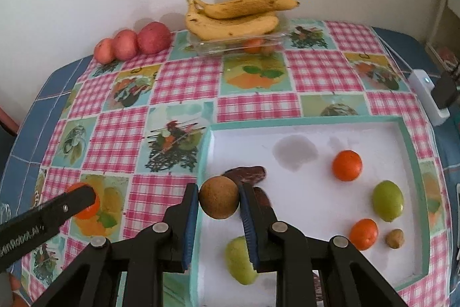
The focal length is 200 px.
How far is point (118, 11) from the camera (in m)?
0.422
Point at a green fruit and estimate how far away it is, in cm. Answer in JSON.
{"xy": [240, 269], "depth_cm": 16.5}
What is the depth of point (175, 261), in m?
0.060
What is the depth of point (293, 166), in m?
0.238
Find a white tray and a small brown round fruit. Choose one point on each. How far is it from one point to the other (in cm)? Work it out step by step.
White tray: at (323, 206), depth: about 20.5 cm
Small brown round fruit: at (218, 192), depth: about 11.3 cm
Offset across the image: about 13.3 cm
Depth offset = 20.5 - 11.3 = 9.2 cm
Straight-line distance = sqrt(offset across the image^2 + depth offset^2) = sqrt(13.3^2 + 9.2^2) = 16.2 cm
